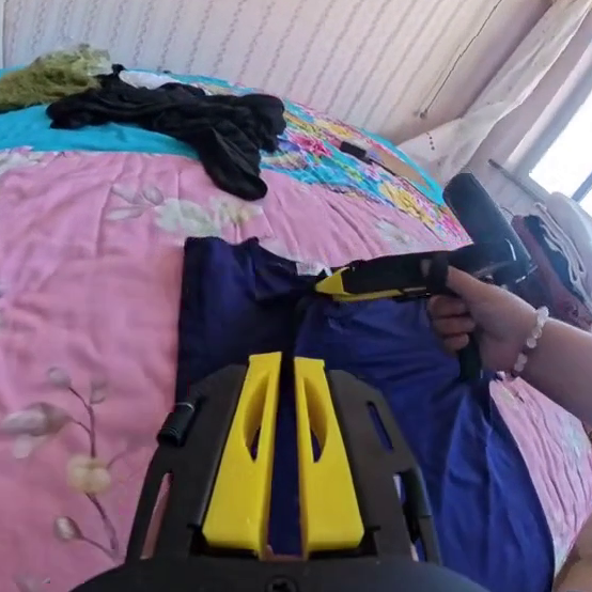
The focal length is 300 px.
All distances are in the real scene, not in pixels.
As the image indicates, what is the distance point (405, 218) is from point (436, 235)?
0.418 feet

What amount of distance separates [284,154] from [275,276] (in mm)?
546

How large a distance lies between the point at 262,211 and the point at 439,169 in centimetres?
205.8

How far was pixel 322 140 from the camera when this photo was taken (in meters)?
1.097

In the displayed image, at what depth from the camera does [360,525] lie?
0.177 ft

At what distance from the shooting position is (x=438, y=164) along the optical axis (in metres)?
2.001

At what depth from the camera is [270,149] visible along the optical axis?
78.2 cm

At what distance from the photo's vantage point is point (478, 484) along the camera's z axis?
0.281 meters

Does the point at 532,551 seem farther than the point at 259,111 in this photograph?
No

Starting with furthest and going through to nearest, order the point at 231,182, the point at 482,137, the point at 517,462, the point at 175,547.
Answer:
1. the point at 482,137
2. the point at 231,182
3. the point at 517,462
4. the point at 175,547

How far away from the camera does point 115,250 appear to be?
31.4cm

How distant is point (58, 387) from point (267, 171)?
589mm

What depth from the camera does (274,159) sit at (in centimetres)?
75.0

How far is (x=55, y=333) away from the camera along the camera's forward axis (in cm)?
21.4

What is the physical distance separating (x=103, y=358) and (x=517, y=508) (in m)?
0.528

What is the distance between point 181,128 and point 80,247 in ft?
1.519

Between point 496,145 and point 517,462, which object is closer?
point 517,462

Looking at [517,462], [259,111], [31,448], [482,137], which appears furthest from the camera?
[482,137]

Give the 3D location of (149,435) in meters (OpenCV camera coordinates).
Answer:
(-0.112, 0.101, 0.193)

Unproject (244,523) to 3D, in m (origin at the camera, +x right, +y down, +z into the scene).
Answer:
(-0.012, 0.050, 0.054)

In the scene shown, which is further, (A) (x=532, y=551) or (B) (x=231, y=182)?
(B) (x=231, y=182)

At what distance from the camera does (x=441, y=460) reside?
29.2cm

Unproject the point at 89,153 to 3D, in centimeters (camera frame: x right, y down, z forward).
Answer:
(-38.4, -28.9, 46.7)
